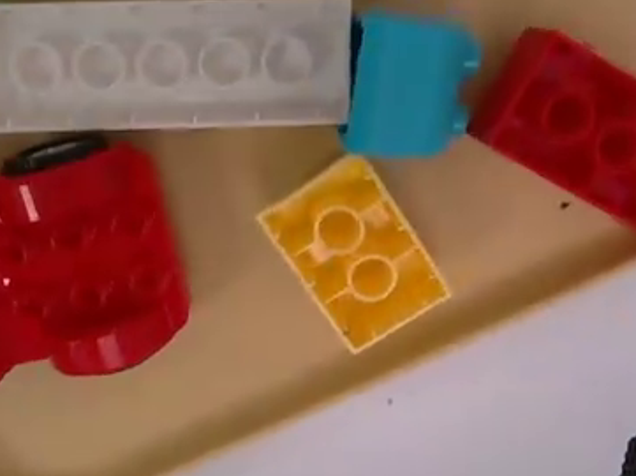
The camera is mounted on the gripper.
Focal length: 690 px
1. Which direction, left or right, would the yellow block @ (x=354, y=254) need to go to end up on the other side of the dark red block @ (x=610, y=136) as seen by the camera?
right
2. If a scanner read the photo column by column starting from the left, which would it reach first: the dark red block @ (x=610, y=136) or the long white block @ (x=162, y=64)?
the long white block
3. Pick the item nearer the photo's right edge: the yellow block @ (x=354, y=254) or the long white block @ (x=162, y=64)?
the yellow block
